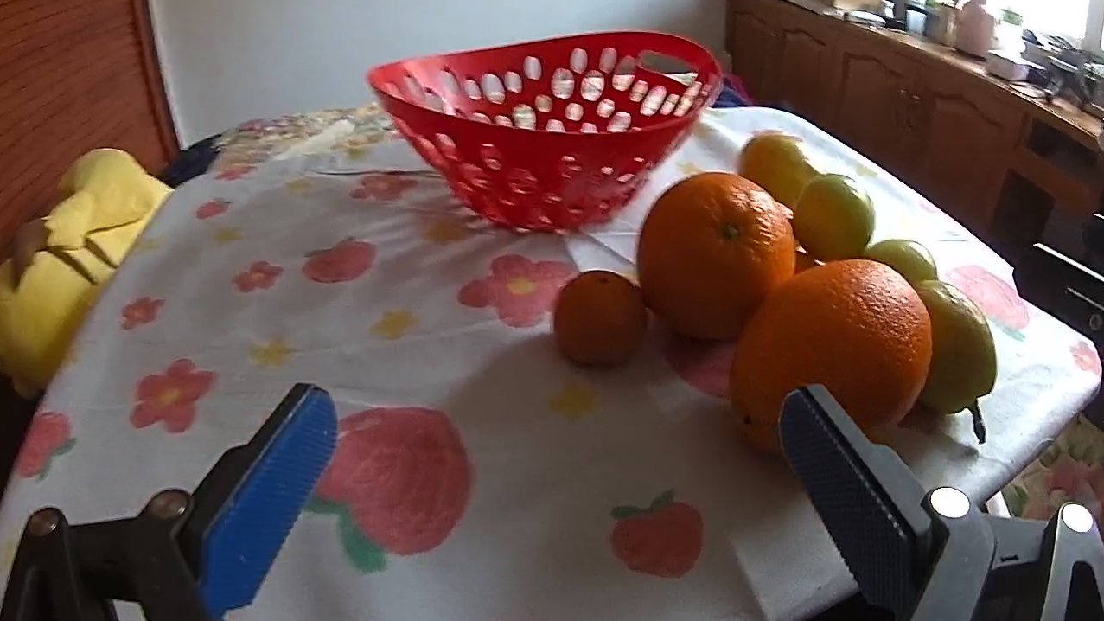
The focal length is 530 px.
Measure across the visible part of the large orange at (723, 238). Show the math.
Real size ≈ 7.4 cm
Opposite edges: (657, 313), (765, 191)
Size in the image = √((765 - 657)² + (313 - 191)²) = 163 px
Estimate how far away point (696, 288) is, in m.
0.218
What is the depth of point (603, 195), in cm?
31.8
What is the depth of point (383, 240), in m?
0.344
